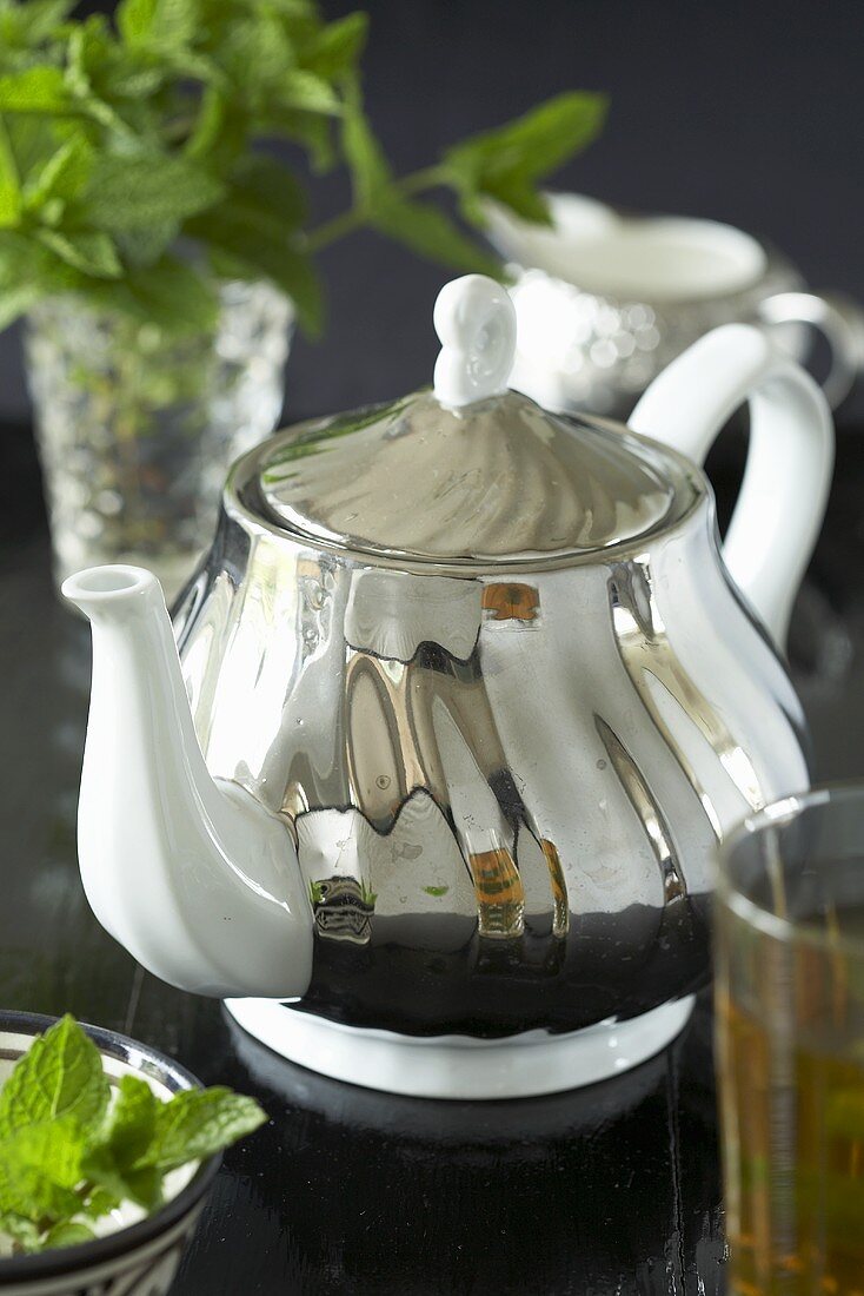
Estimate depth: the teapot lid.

I'd say 62.2 cm.

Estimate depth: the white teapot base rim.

I'd say 63.3 cm.

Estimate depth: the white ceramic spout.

I'd say 58.3 cm.

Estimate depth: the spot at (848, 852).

I'd say 51.2 cm.

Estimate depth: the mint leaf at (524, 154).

I'd say 89.1 cm.

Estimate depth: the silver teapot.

I'd say 59.7 cm.

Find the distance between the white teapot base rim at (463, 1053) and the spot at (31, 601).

Around 31.3 cm.

